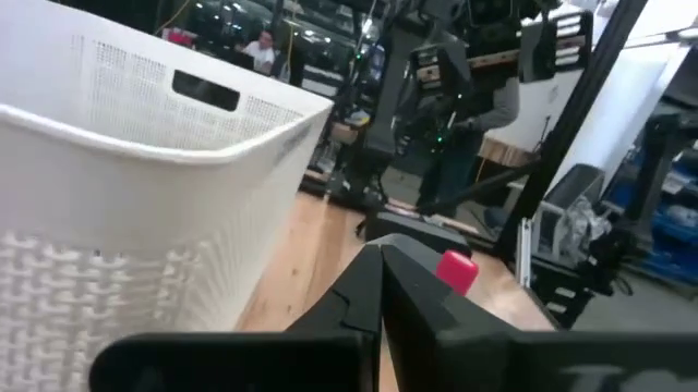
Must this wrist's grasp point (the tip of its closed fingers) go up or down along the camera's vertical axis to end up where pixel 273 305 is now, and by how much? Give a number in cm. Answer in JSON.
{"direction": "down", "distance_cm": 10.0}

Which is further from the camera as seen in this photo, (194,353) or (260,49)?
(260,49)

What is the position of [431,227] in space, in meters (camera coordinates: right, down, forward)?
(0.144, 0.050, 0.637)

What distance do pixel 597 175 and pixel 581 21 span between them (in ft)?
10.077

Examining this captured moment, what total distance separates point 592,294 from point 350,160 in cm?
64.8

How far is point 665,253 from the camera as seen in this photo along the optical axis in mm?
4569

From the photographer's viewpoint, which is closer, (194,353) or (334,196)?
(194,353)

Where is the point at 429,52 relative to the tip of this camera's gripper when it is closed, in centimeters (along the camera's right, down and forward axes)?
(7.8, -18.6, 29.1)

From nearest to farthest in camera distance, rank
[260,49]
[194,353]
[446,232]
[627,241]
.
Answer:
[194,353] → [446,232] → [627,241] → [260,49]

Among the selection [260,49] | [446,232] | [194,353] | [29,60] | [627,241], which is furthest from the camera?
[260,49]

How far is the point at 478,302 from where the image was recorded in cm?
57.9

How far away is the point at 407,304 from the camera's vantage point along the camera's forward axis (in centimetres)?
7.3

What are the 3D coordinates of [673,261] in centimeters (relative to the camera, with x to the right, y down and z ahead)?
(415.6, 80.7, 450.5)

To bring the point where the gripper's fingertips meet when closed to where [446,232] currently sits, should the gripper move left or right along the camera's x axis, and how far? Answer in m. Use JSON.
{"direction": "right", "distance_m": 0.161}

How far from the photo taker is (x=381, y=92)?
0.730 m

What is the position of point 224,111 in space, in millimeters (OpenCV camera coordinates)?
(-153, -106, 423)

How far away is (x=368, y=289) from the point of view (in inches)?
2.95

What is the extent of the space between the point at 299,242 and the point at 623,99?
5007 mm

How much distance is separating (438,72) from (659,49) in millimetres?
5124

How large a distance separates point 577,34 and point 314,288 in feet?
1.339

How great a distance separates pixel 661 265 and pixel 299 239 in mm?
5802

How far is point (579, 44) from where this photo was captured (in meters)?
0.356

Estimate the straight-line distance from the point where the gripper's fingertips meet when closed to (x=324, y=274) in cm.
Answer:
39.8

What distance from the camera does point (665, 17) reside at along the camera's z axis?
363.7cm

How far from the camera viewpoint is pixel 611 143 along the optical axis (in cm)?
429.9

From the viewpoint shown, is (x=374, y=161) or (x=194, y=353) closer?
(x=194, y=353)

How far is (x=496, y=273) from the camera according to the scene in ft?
2.403
